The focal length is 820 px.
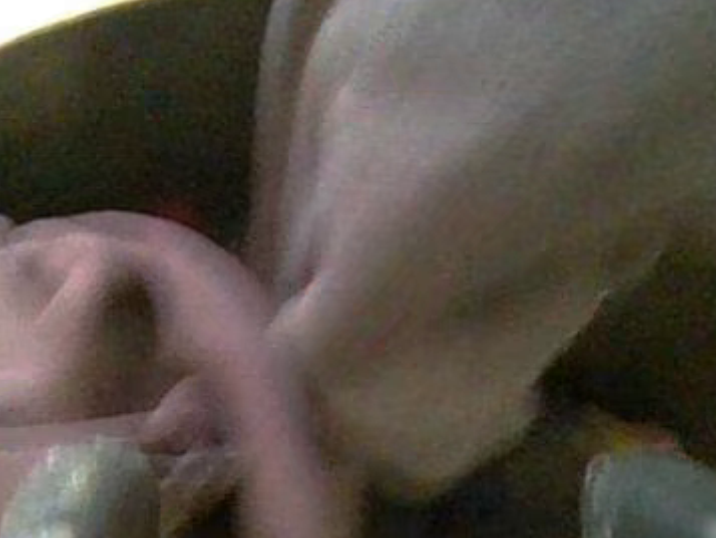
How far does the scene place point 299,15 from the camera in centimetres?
16.9

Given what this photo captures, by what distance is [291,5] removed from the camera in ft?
0.556

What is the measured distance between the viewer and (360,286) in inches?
5.33

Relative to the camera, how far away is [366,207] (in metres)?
0.129

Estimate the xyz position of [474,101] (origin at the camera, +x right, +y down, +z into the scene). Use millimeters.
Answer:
(15, -21, 109)

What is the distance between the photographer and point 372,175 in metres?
0.127

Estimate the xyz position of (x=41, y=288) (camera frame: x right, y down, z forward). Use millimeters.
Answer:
(-61, 4, 153)

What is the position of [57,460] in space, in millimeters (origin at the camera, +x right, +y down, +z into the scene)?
(-32, 20, 82)

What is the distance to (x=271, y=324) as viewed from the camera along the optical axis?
14.1 centimetres

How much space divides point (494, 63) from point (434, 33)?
0.040 ft

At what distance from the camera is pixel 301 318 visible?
140 millimetres

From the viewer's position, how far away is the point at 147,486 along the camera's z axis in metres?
0.089

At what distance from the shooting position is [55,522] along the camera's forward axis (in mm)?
70
